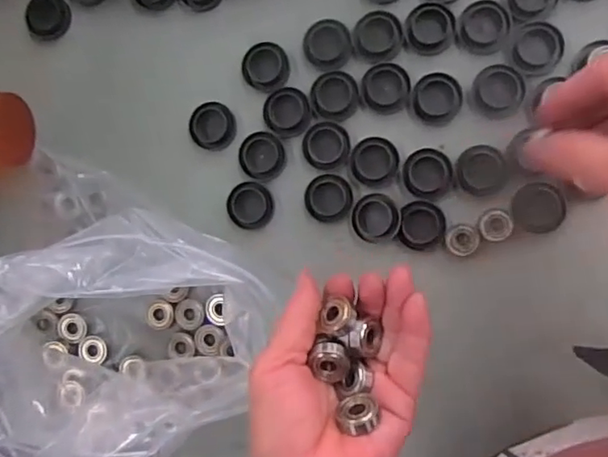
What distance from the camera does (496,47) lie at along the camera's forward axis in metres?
0.37

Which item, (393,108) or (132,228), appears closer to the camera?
(132,228)

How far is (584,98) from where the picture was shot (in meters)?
0.26

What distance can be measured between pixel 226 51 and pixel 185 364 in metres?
0.22

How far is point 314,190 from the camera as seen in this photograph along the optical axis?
0.38m

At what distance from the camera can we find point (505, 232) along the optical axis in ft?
1.20

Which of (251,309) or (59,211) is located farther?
(59,211)

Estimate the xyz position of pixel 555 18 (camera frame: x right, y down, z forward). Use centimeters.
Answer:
(15.8, -13.2, 36.3)

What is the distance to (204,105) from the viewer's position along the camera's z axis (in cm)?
39.7

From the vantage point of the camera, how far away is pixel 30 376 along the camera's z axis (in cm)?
34.3

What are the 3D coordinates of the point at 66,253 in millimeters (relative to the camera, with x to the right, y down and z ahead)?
(-125, 13, 303)

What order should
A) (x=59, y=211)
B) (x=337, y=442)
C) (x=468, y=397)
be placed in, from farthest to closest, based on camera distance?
(x=59, y=211) > (x=468, y=397) > (x=337, y=442)

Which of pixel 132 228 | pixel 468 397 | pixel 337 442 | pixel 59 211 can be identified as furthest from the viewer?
pixel 59 211

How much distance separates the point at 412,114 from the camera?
14.96 inches

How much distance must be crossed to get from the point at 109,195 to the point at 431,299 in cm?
23.2

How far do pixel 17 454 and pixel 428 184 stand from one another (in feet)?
0.97

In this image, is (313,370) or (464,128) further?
(464,128)

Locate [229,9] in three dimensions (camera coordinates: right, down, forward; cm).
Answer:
(-5.1, -15.1, 39.8)

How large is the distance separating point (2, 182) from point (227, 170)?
0.517ft

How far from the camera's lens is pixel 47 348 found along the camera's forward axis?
0.40m

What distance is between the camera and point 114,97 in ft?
1.34

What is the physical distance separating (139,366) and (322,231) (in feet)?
0.52

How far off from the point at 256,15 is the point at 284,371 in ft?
0.80
